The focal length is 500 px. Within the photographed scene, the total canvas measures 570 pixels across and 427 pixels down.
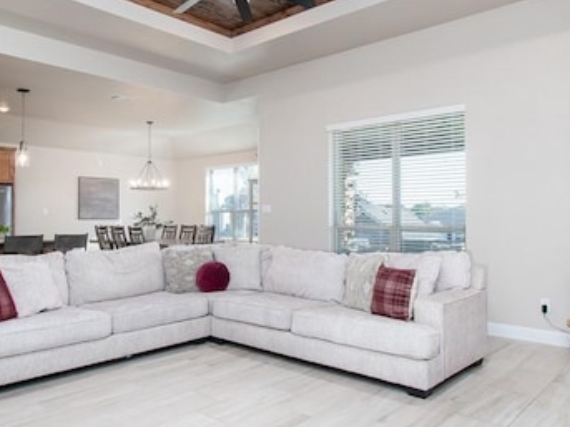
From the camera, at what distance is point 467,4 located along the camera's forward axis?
4.60m

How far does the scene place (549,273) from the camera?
4.47m

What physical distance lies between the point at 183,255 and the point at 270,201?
224 centimetres

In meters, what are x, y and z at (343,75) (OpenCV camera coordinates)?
(0.69, -1.65, 5.98)

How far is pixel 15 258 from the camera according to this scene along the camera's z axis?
12.9 feet

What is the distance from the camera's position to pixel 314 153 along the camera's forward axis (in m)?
6.31

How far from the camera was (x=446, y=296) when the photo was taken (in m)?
3.59

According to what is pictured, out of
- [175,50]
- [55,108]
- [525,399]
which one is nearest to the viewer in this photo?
[525,399]

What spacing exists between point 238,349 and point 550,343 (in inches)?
107

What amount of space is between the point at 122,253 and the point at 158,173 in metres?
7.44

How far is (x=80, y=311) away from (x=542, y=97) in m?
4.31

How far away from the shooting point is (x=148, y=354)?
4183 mm

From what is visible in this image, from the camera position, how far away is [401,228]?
18.2ft

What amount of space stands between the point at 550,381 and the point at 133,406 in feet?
9.12

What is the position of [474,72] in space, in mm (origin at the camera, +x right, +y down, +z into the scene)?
(1857, -1389, 4913)

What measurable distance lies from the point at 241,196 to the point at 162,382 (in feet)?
26.0

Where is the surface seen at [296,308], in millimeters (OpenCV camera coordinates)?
(91, 746, 4005)

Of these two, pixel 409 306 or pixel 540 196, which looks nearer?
pixel 409 306

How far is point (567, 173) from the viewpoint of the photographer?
172 inches

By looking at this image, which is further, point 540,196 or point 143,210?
point 143,210

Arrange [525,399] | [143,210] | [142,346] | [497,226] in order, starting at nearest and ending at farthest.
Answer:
[525,399] → [142,346] → [497,226] → [143,210]

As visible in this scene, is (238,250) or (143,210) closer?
(238,250)

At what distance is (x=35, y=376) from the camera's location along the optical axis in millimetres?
3432
